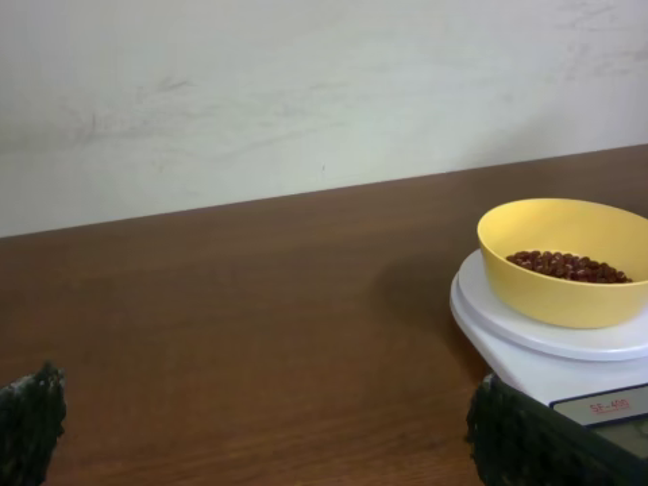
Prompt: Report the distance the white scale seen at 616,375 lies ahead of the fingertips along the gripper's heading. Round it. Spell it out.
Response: five inches

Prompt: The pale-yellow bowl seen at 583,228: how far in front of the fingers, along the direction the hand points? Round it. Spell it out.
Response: ten inches

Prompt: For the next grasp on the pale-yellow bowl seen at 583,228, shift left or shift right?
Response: right

